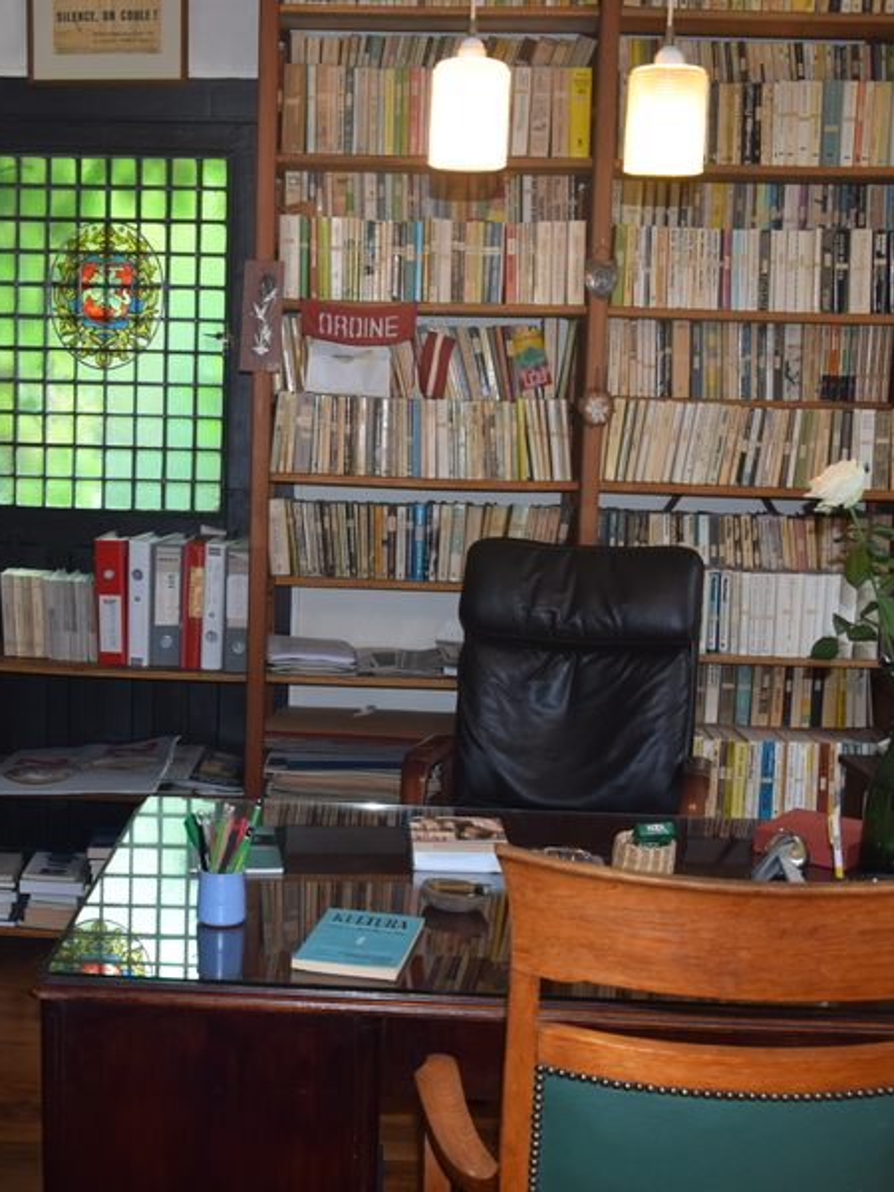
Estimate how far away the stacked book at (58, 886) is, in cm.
366.6
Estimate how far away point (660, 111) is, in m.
2.131
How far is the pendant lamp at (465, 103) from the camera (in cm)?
208.2
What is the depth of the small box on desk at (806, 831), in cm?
215.5
